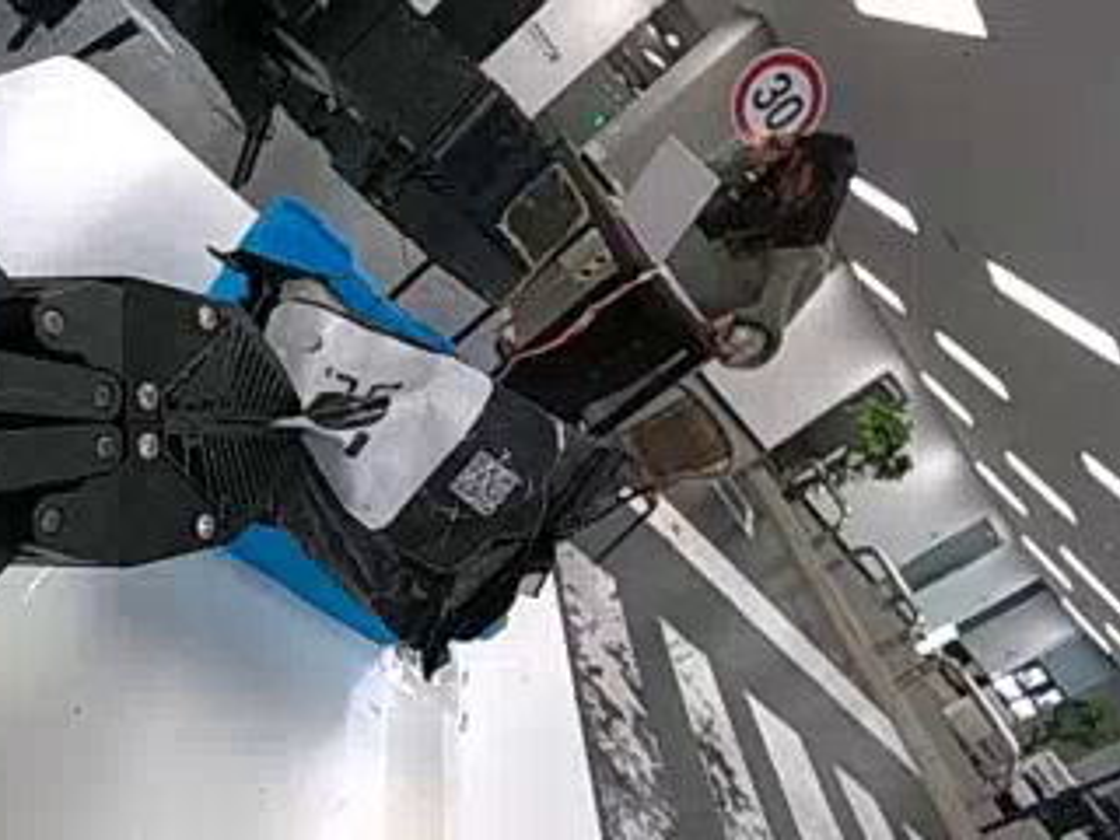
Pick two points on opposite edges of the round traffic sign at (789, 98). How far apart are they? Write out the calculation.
Actual size ≈ 41.6 cm
Opposite edges: (733, 98), (824, 98)
Size in the image = 824 - 733 = 91 px
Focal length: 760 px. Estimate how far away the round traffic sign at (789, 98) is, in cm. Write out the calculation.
Depth = focal length * actual size / size in the image = 760 * 41.6 / 91 = 347.4 cm
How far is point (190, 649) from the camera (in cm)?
36.4
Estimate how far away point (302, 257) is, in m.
0.61
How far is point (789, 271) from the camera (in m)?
2.02
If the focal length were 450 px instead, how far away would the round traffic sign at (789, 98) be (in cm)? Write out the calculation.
Depth = focal length * actual size / size in the image = 450 * 41.6 / 91 = 205.7 cm
